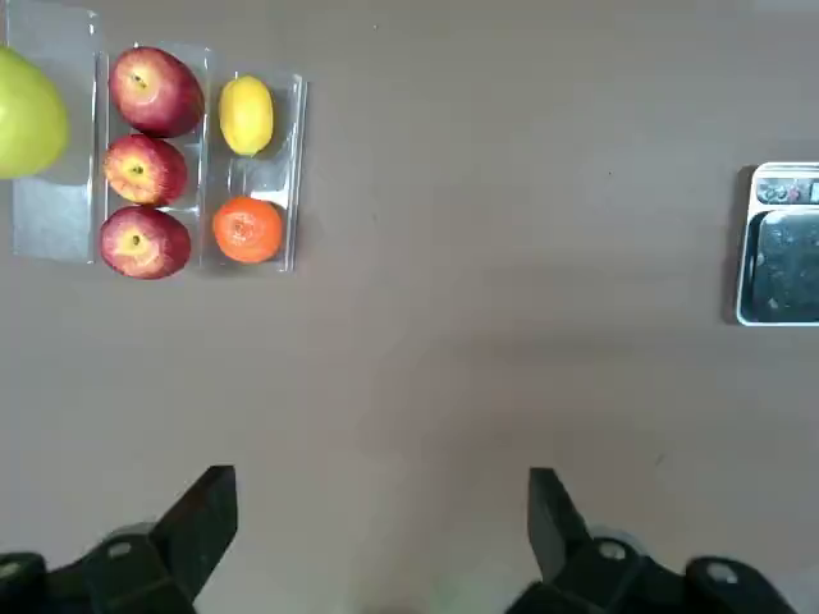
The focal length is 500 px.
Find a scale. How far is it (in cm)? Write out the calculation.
Position in the image: (779, 243)
Opposite edges: (777, 163), (777, 325)
Apparent size = 325 − 163 = 162 px
Physical size ≈ 20.4 cm
Depth = focal length × physical size / apparent size = 500 × 20.4 / 162 = 63.0 cm
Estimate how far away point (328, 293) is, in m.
0.642
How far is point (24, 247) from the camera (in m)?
0.503
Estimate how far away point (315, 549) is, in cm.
70.4
